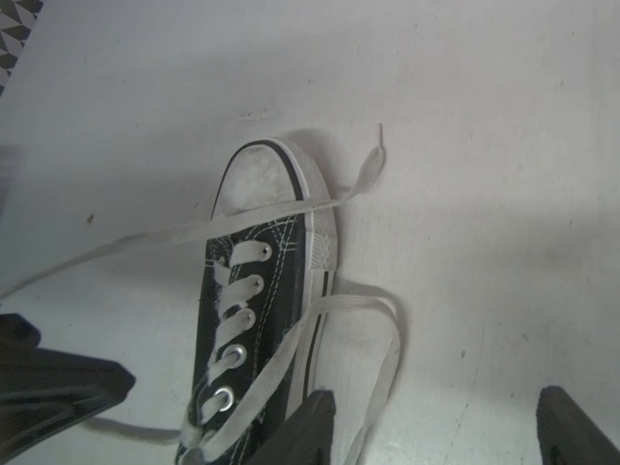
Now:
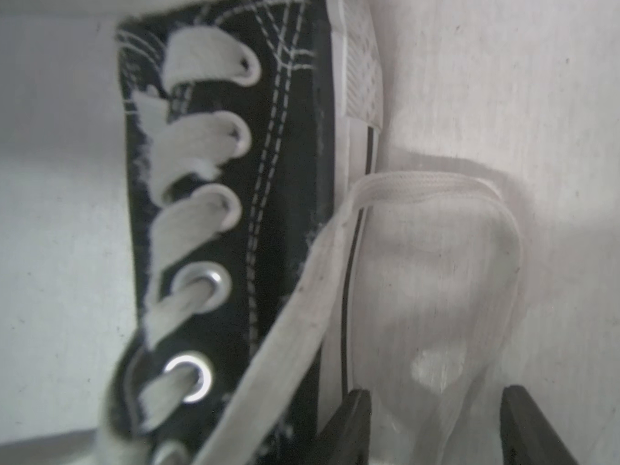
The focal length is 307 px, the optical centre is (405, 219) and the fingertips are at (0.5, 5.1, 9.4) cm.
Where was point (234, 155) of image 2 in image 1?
[255, 293]
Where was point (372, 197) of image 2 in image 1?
[323, 309]
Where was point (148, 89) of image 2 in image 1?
[220, 259]
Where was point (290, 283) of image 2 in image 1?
[272, 353]
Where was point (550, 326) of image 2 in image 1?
[419, 388]
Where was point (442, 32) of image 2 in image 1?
[371, 220]
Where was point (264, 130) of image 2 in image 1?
[271, 279]
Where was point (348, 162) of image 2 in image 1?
[311, 291]
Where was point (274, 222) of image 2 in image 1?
[269, 324]
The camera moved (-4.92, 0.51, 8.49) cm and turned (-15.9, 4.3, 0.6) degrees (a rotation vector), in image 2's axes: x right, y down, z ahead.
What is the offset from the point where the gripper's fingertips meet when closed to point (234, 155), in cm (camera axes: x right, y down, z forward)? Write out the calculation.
Same point in image 1: (255, 293)
Lens distortion: small, but non-square pixels can throw off triangulation
Estimated depth ≈ 7.5 cm
Right of the camera = (x − centre x) × depth / focal length = (234 − 405) × 7.5 / 307 = -4.2 cm
Down from the camera = (y − centre y) × depth / focal length = (155 − 219) × 7.5 / 307 = -1.6 cm
Offset = (right, down, depth) − fingertips = (-4.2, -1.6, 7.5) − (0.5, 5.1, 9.4) = (-4.7, -6.7, -1.9) cm
Would closing now pinch that exact spot? no
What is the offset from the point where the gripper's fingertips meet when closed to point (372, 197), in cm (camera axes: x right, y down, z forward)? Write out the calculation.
Same point in image 1: (323, 309)
Lens distortion: small
Without the rotation = (323, 309) rotated by (15.9, -4.3, -0.6) degrees = (302, 223)
Disparity in x = 302 − 372 = -70 px
Pixels from centre = 302 − 405 = -103 px
Depth = (focal length × move right − pixels from centre × move ahead) / disparity = (307 × (-4.92) − (-103) × 8.49) / (-70) = (-1510.44 − (-874.47)) / (-70) = -635.97 / (-70) = 9.1 cm
Right of the camera = (x − centre x) × depth / focal length = (372 − 405) × 9.1 / 307 = -1.0 cm
Down from the camera = (y − centre y) × depth / focal length = (197 − 219) × 9.1 / 307 = -0.7 cm
Offset = (right, down, depth) − fingertips = (-1.0, -0.7, 9.1) − (0.5, 5.1, 9.4) = (-1.5, -5.8, -0.3) cm
Would closing now pinch that exact spot? no
